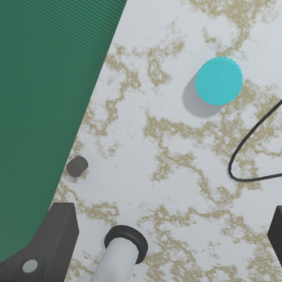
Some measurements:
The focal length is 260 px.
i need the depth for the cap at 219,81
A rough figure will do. 0.32 m
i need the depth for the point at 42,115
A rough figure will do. 1.40 m
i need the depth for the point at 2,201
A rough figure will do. 1.83 m
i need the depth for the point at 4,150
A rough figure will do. 1.60 m
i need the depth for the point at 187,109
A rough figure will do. 0.38 m
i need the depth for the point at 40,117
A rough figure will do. 1.41 m
